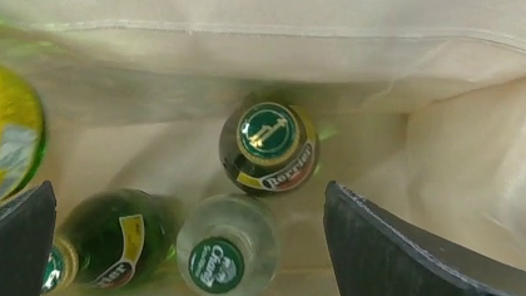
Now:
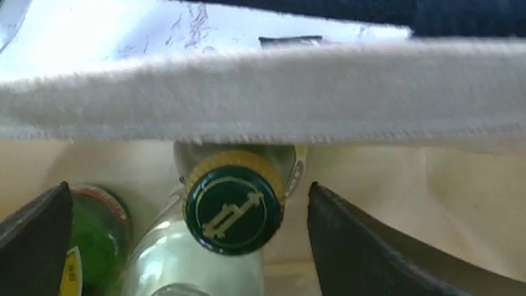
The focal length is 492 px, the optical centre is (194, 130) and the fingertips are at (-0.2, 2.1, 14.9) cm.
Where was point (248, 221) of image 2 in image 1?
[277, 136]
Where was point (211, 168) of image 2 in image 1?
[255, 107]
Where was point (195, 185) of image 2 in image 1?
[246, 115]
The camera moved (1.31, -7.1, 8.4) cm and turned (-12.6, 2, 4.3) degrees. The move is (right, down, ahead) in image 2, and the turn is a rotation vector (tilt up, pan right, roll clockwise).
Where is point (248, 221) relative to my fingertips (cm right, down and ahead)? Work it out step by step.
Match in image 1: (277, 136)
Lens distortion: small
Corrected for the turn = (277, 136) rotated by (12.6, -2, -4.3) degrees = (257, 21)
Disparity in y = 21 - 221 = -200 px
Pixels from centre = 21 - 130 = -109 px
Depth = (focal length · move down - pixels from centre · move ahead) / disparity = (492 · (-7.1) - (-109) · 8.4) / (-200) = (-3493.2 - (-915.6)) / (-200) = -2577.6 / (-200) = 12.9 cm
Right of the camera = (x - centre x) · depth / focal length = (248 - 194) · 12.9 / 492 = 1.4 cm
Down from the camera = (y - centre y) · depth / focal length = (221 - 130) · 12.9 / 492 = 2.4 cm
From the fingertips = (right, down, depth) - fingertips = (1.4, 2.4, 12.9) - (-0.2, 2.1, 14.9) = (1.6, 0.3, -2.0) cm
Between the fingers? maybe
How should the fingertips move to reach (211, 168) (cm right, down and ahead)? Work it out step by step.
Match in image 1: (255, 107)
Lens distortion: small
Corrected for the turn = (255, 107) rotated by (12.6, -2, -4.3) degrees = (233, -8)
Disparity in y = -8 - 168 = -176 px
Pixels from centre = -8 - 130 = -138 px
Depth = (focal length · move down - pixels from centre · move ahead) / disparity = (492 · (-7.1) - (-138) · 8.4) / (-176) = (-3493.2 - (-1159.2)) / (-176) = -2334 / (-176) = 13.3 cm
Right of the camera = (x - centre x) · depth / focal length = (211 - 194) · 13.3 / 492 = 0.5 cm
Down from the camera = (y - centre y) · depth / focal length = (168 - 130) · 13.3 / 492 = 1.0 cm
From the fingertips = (right, down, depth) - fingertips = (0.5, 1.0, 13.3) - (-0.2, 2.1, 14.9) = (0.7, -1.1, -1.6) cm
Between the fingers? no
